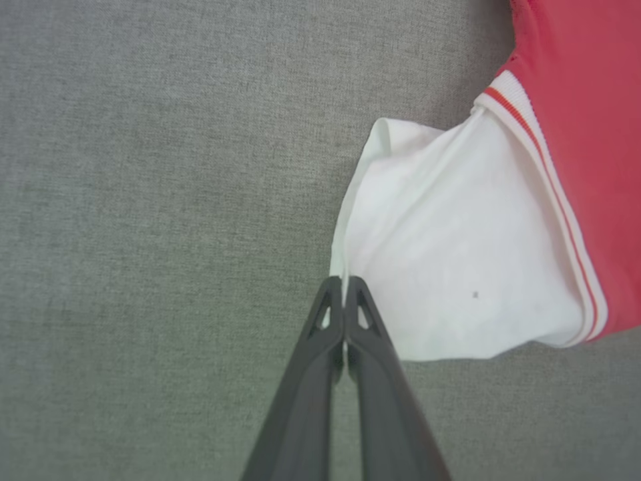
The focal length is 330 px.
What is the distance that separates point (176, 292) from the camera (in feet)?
0.467

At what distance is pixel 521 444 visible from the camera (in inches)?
5.86

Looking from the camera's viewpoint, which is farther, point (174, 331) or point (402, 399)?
point (174, 331)

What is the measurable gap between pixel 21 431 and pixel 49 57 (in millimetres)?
163

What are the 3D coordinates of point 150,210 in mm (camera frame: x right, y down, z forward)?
(-71, -13, 142)

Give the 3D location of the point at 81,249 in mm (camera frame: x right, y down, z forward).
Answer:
(-99, 4, 143)

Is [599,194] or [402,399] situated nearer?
[402,399]

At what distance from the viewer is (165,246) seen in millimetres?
142

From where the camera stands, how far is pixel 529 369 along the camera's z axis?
148mm

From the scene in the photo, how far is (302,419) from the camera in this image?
0.196 ft

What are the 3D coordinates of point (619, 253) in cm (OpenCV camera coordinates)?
(13.7, 0.6, 13.6)

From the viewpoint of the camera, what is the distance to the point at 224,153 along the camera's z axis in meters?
0.143

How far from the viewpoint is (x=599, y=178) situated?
13.7 centimetres

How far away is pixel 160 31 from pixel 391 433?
18.2 centimetres

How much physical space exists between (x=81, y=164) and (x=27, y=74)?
52 mm

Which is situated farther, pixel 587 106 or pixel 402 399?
pixel 587 106

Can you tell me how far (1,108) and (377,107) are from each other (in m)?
0.168

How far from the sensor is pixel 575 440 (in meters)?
0.150

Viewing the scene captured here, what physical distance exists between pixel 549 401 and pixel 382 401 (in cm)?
14.0

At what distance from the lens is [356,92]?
0.149m

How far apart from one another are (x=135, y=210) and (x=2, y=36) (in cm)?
10.5
